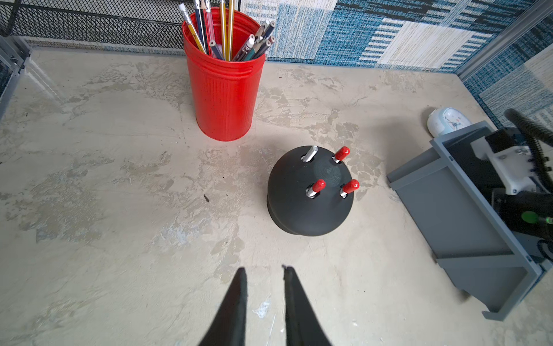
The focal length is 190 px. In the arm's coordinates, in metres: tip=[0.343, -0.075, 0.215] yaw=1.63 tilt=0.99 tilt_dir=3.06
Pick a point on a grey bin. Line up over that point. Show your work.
Grey bin: at (484, 260)
Spot straight below the gripper: (239, 282)
Error right in the picture ~ 0.335 m
Error up in the picture ~ 0.022 m
Picture right, in the arm's axes = (cos(yaw), sin(yaw)) = (cos(1.63), sin(1.63)) = (-0.059, 0.998)
Picture up, in the arm's axes = (-sin(yaw), cos(yaw)) = (-0.998, -0.059)
Move = error right * picture right + error up * picture up = 0.335 * (-0.059, 0.998) + 0.022 * (-0.998, -0.059) = (-0.042, 0.333) m
New position = tip + move = (0.343, -0.075) + (-0.042, 0.333) = (0.301, 0.258) m
Distance to move = sqrt((-0.042)**2 + 0.333**2) = 0.336 m
Lined up before the move (within 0.02 m)? 0.336 >= 0.02, so no
